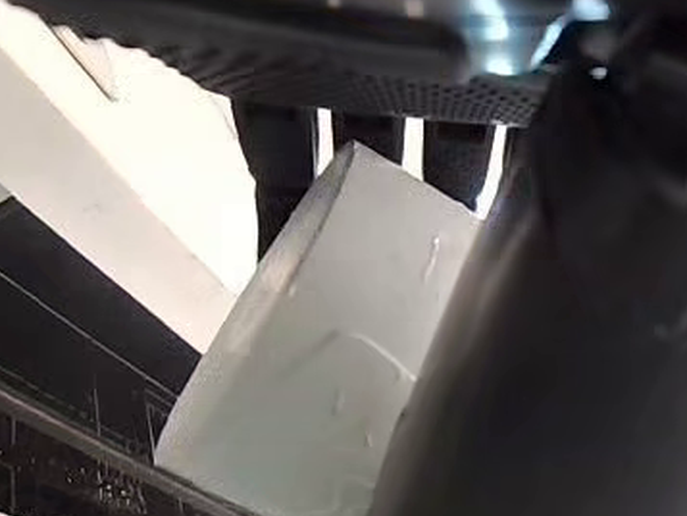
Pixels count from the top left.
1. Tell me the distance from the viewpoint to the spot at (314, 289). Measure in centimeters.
10.2 centimeters, roughly.
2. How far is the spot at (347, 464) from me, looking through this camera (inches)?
About 4.0 inches from the camera.
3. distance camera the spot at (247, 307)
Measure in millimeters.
Roughly 105 millimeters from the viewpoint.
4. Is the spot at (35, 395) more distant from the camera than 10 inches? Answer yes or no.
Yes.
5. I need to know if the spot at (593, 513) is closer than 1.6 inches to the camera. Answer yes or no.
No.
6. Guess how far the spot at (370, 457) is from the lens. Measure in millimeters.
It's 99 millimeters away.
